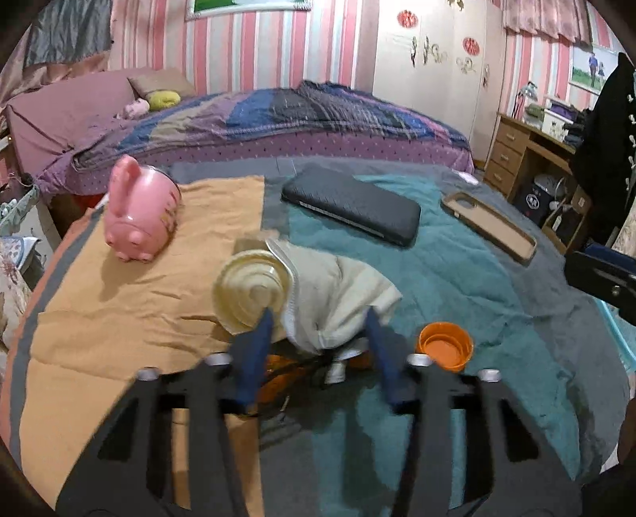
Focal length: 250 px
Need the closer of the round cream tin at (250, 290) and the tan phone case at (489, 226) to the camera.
round cream tin
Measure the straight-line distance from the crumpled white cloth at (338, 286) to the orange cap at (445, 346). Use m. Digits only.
0.090
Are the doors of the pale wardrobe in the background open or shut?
The wardrobe doors are shut.
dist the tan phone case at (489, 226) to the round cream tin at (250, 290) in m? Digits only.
0.298
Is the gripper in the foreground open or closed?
The gripper is open, with a wide gap between its two jaws.
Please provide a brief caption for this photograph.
Gripper over household items in a bedroom
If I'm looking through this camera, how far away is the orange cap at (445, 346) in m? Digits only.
0.146
